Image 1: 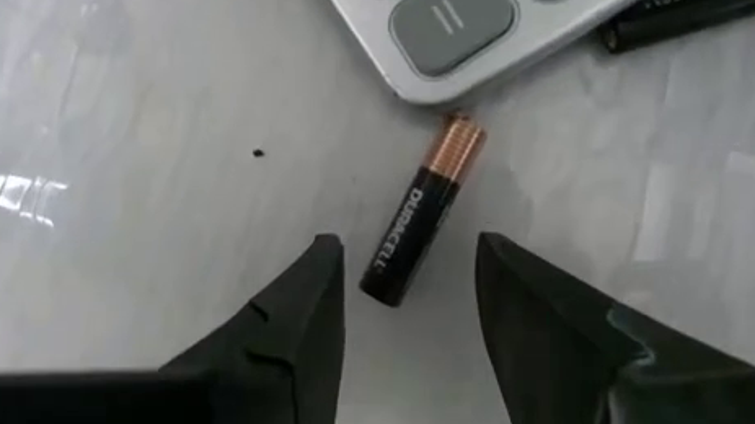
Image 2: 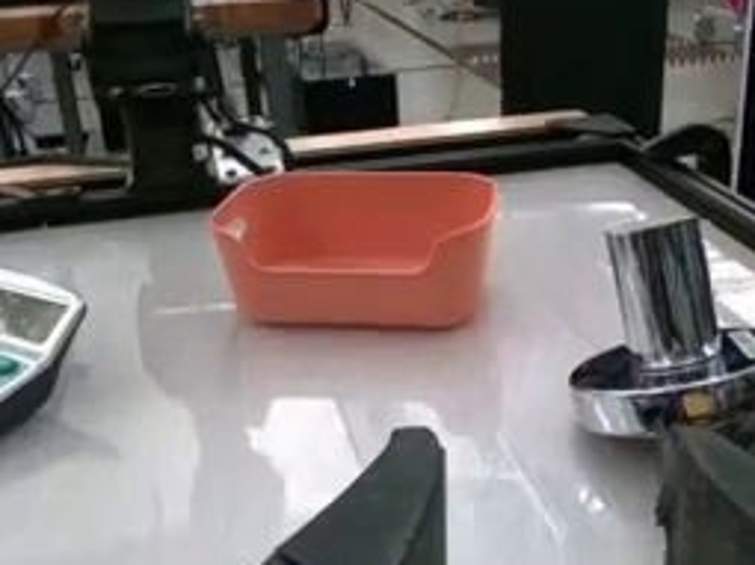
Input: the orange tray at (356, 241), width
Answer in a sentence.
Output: The estimated width of the orange tray at (356, 241) is 0.147 meters.
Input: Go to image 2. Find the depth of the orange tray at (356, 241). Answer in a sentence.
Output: The distance between the lens and the orange tray at (356, 241) is 0.602 meters.
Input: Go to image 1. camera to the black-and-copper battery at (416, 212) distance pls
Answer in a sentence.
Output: The black-and-copper battery at (416, 212) appears at a camera distance of 0.114 meters.
